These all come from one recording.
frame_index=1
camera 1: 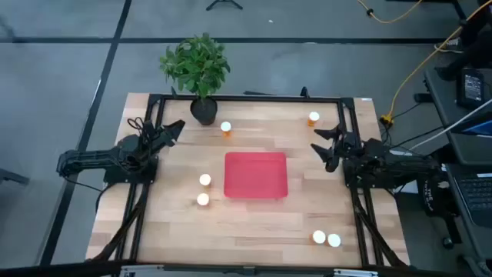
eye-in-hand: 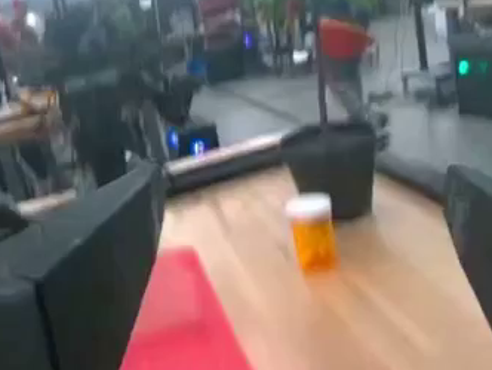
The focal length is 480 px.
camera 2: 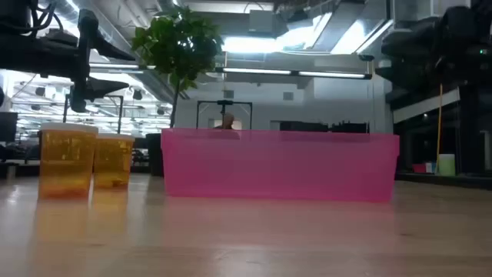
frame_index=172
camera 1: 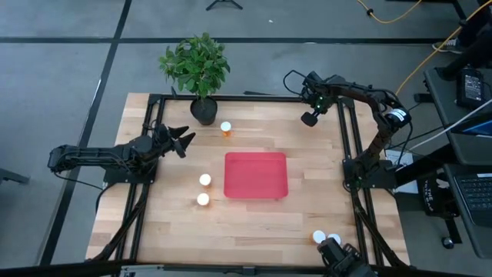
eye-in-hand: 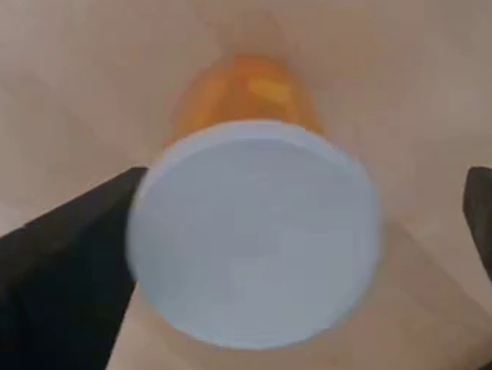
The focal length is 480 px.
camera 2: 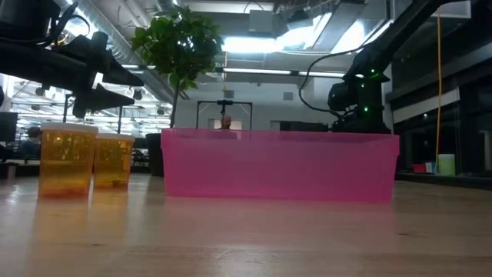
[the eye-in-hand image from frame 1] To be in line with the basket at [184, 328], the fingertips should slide 74 mm to the left.
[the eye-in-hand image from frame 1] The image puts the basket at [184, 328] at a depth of 422 mm.
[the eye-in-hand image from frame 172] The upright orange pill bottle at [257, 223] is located 29 mm from the end effector's fingertips.
